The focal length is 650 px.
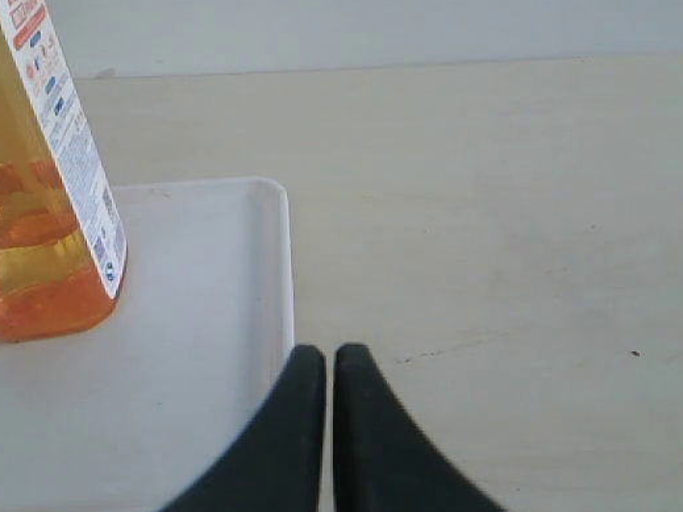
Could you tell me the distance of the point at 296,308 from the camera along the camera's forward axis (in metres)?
0.386

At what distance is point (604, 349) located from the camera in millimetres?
355

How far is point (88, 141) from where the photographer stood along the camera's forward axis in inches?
14.39

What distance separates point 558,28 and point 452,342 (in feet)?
1.373

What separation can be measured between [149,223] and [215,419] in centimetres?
18.1

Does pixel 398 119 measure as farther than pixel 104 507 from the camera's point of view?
Yes

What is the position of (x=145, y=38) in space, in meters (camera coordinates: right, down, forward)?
(-0.195, -0.216, 0.635)

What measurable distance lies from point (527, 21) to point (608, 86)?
101 mm

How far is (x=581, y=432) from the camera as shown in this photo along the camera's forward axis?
1.035ft

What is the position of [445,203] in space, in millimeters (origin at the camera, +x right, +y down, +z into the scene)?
(75, -38, 466)

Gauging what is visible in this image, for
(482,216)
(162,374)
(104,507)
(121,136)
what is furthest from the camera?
(121,136)

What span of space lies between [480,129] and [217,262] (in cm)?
26.2

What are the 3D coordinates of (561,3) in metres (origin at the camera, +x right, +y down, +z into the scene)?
(0.213, -0.245, 0.620)

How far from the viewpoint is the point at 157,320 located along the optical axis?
381 mm

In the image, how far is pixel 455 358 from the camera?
0.353m

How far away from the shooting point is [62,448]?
31.7cm

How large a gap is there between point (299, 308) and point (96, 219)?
125 millimetres

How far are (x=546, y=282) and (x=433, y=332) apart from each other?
0.083m

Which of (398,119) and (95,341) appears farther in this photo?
(398,119)

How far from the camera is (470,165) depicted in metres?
0.504

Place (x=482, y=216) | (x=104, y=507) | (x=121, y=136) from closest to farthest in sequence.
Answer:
(x=104, y=507) → (x=482, y=216) → (x=121, y=136)

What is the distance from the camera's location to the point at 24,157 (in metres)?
0.306

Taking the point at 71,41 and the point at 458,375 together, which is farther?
the point at 71,41
